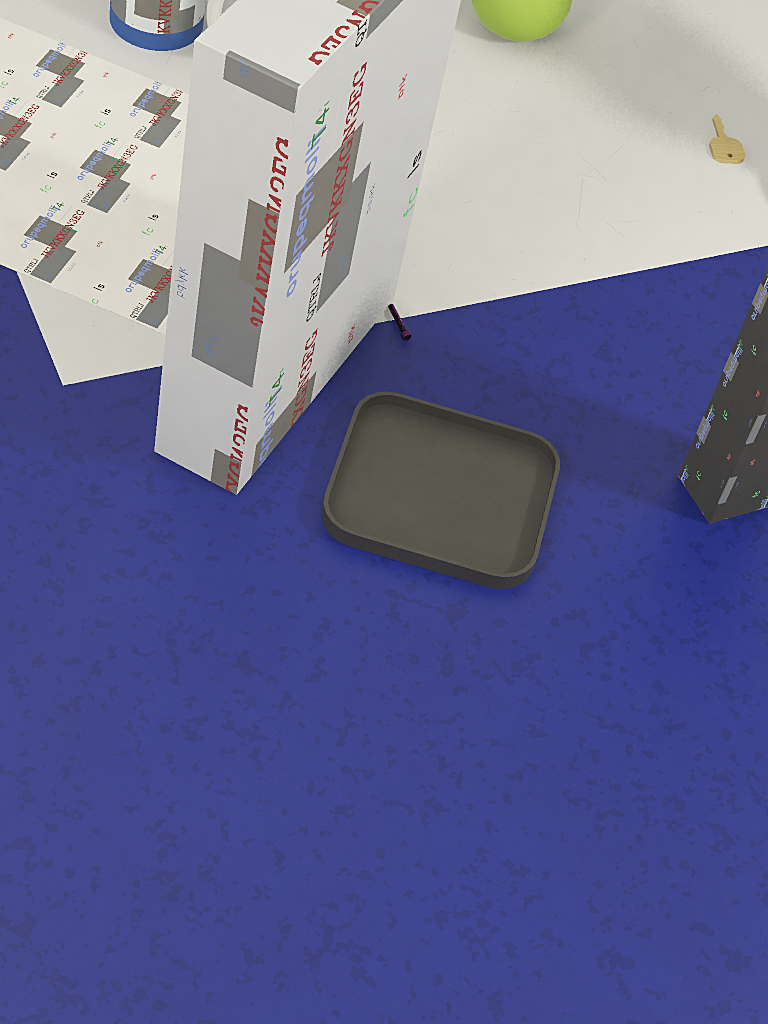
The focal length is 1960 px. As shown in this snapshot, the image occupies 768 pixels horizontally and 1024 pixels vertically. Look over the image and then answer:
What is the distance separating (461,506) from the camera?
115.9 cm

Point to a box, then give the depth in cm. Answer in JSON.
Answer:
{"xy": [290, 212], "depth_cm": 98.2}

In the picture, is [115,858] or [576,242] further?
[576,242]

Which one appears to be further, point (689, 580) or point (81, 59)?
point (81, 59)

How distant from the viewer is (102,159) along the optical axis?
1299 millimetres

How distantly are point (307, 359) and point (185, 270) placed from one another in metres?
0.131

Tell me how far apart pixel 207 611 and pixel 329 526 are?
0.302ft

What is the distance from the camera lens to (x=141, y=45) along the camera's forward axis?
4.507 feet

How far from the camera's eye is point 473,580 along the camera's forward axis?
1.127 meters

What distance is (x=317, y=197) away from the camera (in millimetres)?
1011

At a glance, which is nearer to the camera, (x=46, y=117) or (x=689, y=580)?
(x=689, y=580)

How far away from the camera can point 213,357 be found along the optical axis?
1067mm

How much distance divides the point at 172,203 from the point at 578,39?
1.198 ft

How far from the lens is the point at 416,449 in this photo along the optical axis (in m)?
1.181

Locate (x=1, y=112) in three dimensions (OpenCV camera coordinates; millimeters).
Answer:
(-256, -267, 1312)

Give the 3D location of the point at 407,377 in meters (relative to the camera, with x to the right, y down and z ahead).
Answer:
(0.015, -0.084, 1.221)

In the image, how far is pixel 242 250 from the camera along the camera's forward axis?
998mm

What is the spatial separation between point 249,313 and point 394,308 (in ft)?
0.771

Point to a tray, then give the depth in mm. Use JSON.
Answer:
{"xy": [442, 490], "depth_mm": 1164}
